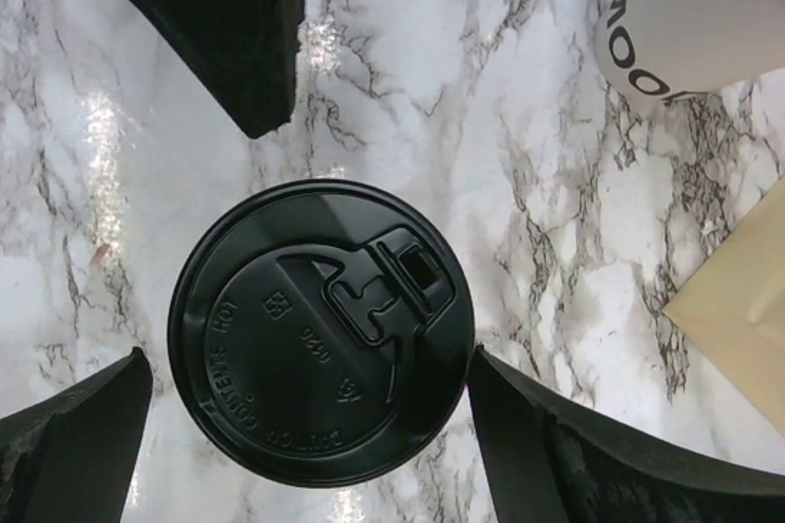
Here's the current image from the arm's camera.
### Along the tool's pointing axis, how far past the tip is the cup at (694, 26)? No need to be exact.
14 cm forward.

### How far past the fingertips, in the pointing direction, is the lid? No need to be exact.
1 cm more.

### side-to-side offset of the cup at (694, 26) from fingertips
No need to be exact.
Just about 15 cm to the right.

